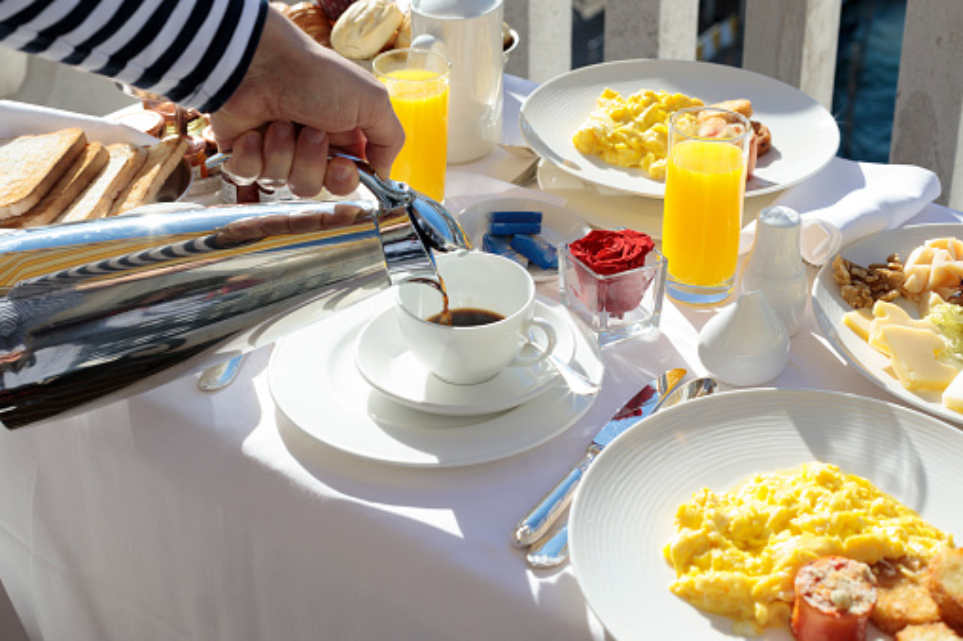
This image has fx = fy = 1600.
Could you tell me the width of the glass of orange juice at pixel 704,203, in centimeters? 5.5
Depth comparison between the glass of orange juice at pixel 704,203 and the silver spoon at pixel 560,536: which is farther? glass of orange juice
What is the depth value of the white napkin at pixel 854,205, in centimeters? 118.4
Along its longest axis, how long is the plate of food at pixel 653,106, in centimeters? 27.2
What's the real length of the glass of orange juice at pixel 704,203, longest dimension, in centimeters? 14.1
Along the viewing direction, how far away is the white saucer at pixel 402,428, in centimeters? 100.6
